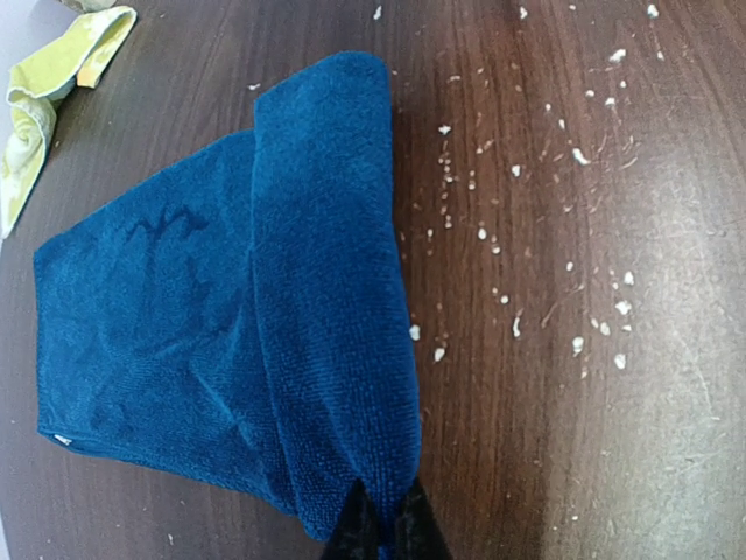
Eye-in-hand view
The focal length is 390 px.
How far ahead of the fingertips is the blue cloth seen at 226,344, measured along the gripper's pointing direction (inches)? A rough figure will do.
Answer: 2 inches
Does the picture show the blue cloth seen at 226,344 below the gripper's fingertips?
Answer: no
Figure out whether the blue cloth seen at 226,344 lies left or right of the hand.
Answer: left
